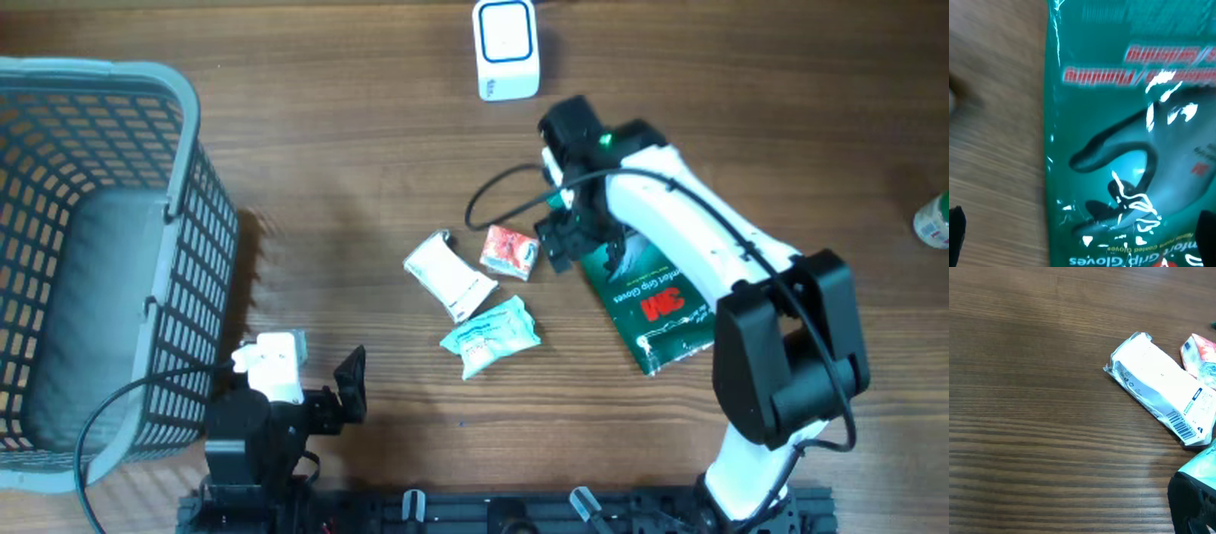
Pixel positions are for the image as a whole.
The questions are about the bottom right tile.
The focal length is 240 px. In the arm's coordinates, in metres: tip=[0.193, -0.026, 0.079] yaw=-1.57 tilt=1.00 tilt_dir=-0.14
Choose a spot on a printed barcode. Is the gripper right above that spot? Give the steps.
Printed barcode: at (1180, 424)
Spot straight below the gripper: (1016, 510)
Error right in the image ≈ 0.150 m
Error up in the image ≈ 0.079 m
Image right, in the arm's axes = (cos(yaw), sin(yaw)) = (cos(-1.57), sin(-1.57)) = (0.001, -1.000)
Image up, in the arm's axes = (-sin(yaw), cos(yaw)) = (1.000, 0.001)
Move = error right * image right + error up * image up = 0.150 * (0.001, -1.000) + 0.079 * (1.000, 0.001) = (0.079, -0.150) m
New position = tip + move = (0.193, -0.026) + (0.079, -0.150) = (0.272, -0.176) m
Length of the move = sqrt(0.079^2 + (-0.150)^2) = 0.170 m
Lined up (within 0.02 m)? 0.170 >= 0.02, so no
